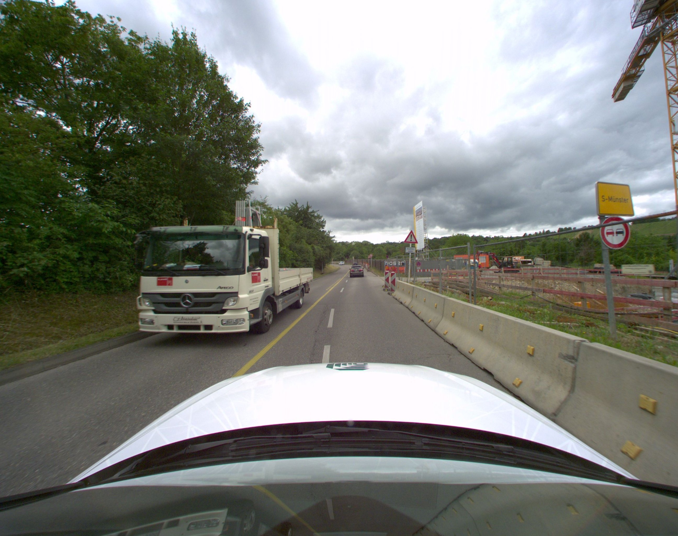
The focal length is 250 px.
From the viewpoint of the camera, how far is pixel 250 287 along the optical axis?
548 centimetres

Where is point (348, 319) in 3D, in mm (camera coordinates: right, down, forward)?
(134, 1545, 7459)

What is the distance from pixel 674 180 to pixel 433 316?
32722mm

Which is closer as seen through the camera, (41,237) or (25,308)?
(25,308)

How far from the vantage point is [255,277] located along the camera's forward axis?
557 centimetres

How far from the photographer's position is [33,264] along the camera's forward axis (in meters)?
5.58

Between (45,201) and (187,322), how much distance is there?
6258 millimetres

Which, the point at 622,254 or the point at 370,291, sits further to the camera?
the point at 622,254

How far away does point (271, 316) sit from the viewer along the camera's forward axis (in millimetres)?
6437

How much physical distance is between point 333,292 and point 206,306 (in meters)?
10.5

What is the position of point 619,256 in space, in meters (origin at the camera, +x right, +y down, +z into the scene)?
(66.34, -2.28, 61.11)

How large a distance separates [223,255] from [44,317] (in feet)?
12.8

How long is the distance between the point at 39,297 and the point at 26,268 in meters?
0.85

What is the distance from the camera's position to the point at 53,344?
200 inches

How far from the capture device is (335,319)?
7420 millimetres

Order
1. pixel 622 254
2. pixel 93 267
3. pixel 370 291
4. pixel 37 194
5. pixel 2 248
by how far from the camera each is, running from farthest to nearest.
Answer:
pixel 622 254 → pixel 370 291 → pixel 93 267 → pixel 37 194 → pixel 2 248

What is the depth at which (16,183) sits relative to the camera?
5.71 metres

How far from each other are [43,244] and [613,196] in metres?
12.3

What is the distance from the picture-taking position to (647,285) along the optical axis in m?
25.2

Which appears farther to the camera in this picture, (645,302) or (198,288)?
(645,302)

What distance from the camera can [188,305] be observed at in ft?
17.7

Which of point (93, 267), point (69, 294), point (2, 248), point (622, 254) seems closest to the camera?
point (2, 248)

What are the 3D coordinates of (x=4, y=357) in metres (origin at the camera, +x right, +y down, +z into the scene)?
(-5.49, 1.45, 4.11)
